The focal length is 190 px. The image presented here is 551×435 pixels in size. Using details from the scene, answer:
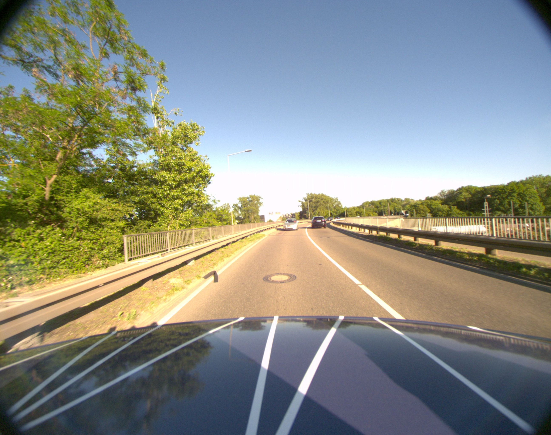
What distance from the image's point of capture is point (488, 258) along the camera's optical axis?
565 cm

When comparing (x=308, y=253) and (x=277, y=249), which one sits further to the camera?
(x=277, y=249)

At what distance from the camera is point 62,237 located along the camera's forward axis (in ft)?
20.8

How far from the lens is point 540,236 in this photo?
8107mm

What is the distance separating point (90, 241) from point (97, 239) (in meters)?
0.60

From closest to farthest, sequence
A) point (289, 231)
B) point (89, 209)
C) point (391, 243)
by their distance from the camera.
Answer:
point (89, 209) → point (391, 243) → point (289, 231)

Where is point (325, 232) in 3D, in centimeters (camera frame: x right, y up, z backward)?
(484, -125, -1905)

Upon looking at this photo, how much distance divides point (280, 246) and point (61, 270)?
8412 millimetres

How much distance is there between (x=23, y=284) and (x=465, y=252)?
1316 centimetres

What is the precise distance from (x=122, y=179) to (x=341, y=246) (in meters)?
16.7

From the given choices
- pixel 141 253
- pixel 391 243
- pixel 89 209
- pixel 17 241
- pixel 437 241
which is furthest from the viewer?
pixel 391 243

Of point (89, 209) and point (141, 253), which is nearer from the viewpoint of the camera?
point (89, 209)

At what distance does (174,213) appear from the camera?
1054 centimetres

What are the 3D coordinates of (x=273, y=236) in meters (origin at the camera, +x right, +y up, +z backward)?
(-0.29, -1.54, -17.82)

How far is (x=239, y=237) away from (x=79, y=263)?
6614 millimetres

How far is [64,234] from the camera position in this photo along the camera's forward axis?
6.40 m

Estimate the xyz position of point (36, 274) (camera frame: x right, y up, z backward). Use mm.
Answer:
(-6349, -1465, -5121)

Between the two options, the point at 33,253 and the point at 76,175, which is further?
the point at 76,175

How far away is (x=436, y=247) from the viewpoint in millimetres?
7780

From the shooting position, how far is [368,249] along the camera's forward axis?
917 cm

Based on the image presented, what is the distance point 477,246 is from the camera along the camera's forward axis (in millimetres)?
5847

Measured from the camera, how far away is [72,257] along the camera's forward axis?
20.5 feet

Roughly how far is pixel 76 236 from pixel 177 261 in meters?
5.03
